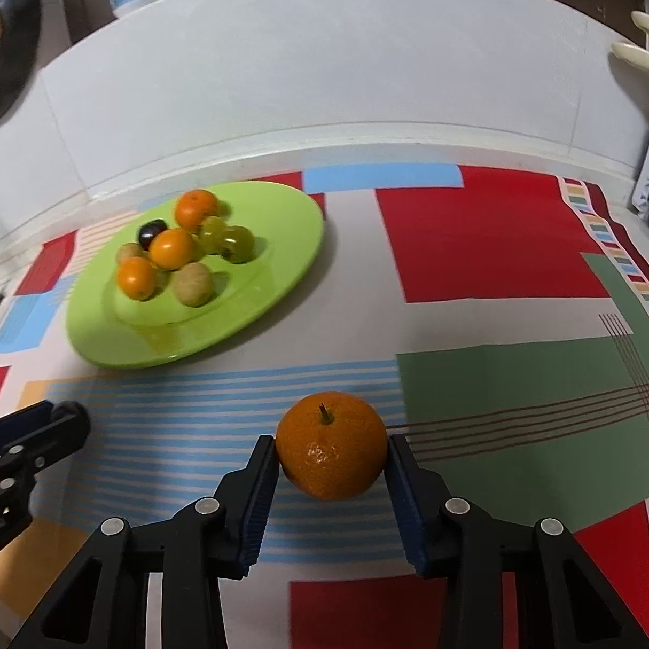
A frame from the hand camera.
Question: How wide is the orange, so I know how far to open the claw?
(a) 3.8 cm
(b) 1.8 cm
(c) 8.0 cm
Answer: (a) 3.8 cm

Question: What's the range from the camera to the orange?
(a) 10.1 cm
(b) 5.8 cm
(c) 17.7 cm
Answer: (a) 10.1 cm

